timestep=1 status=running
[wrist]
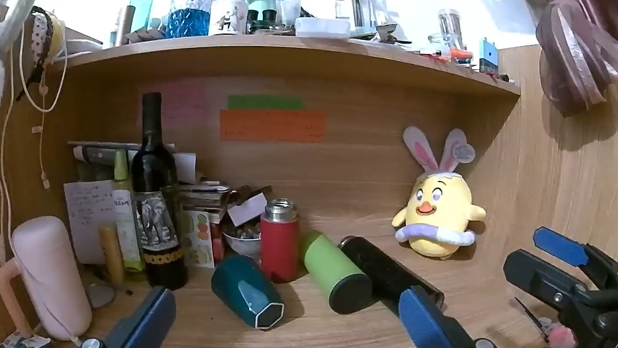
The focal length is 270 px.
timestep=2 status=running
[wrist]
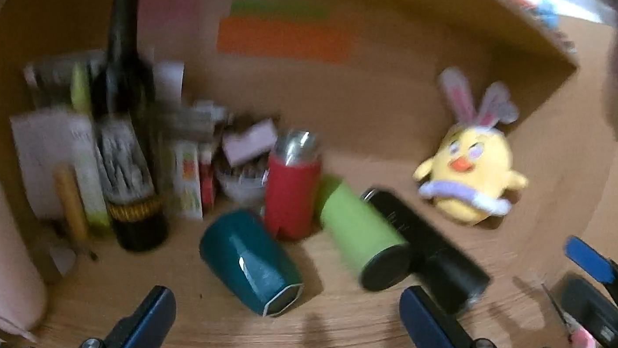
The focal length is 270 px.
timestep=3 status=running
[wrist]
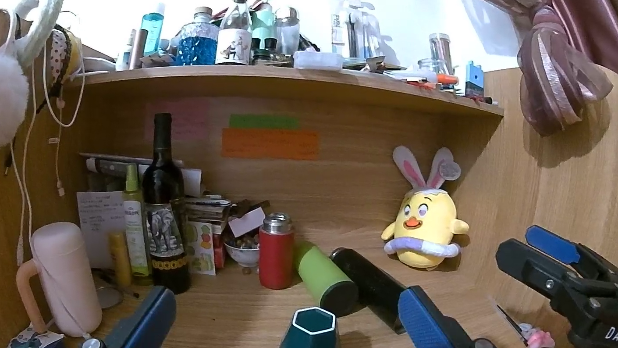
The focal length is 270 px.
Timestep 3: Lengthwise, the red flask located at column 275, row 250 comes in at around 13.6 cm.
